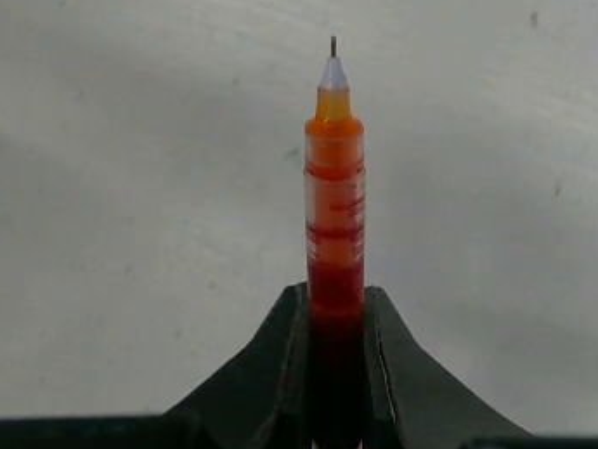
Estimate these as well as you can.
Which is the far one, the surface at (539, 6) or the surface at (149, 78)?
The surface at (149, 78) lies farther out.
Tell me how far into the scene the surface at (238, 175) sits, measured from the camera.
9.3 in from the camera.
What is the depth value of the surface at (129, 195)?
Around 9.8 in.
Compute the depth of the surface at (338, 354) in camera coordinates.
About 4.4 in.
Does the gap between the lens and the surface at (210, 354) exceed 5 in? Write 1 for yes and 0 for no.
1
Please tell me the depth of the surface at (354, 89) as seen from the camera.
Roughly 8.7 in.
